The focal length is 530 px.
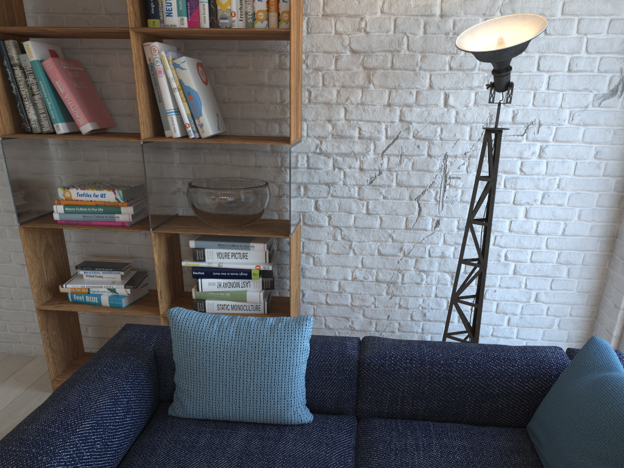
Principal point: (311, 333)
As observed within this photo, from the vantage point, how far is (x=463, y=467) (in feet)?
5.68

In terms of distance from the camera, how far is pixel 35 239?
266cm

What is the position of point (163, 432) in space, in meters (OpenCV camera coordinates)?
(-0.53, 0.36, 1.89)

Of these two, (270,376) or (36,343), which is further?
(36,343)

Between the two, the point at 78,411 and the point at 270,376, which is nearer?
the point at 78,411

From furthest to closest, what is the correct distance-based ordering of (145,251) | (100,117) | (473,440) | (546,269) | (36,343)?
(36,343) → (145,251) → (546,269) → (100,117) → (473,440)

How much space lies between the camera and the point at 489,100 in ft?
7.13

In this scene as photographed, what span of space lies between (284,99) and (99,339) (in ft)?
5.83

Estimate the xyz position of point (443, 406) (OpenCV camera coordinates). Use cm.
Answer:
(49, 28, 200)

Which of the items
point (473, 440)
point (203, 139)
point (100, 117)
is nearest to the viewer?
point (473, 440)

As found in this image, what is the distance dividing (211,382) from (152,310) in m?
0.97

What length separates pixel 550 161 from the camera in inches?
101

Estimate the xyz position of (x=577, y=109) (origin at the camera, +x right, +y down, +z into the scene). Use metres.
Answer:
(1.23, -1.04, 2.46)

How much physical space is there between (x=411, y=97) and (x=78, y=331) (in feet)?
7.34

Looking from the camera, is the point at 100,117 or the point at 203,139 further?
the point at 100,117

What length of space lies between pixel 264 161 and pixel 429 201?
34.1 inches

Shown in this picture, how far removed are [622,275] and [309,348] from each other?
164cm

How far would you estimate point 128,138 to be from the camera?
2340mm

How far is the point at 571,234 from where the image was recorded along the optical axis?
2689mm

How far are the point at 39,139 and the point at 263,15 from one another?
131 centimetres

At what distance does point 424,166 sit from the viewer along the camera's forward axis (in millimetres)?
2630

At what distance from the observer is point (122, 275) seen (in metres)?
2.78

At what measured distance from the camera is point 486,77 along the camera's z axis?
2.44 m
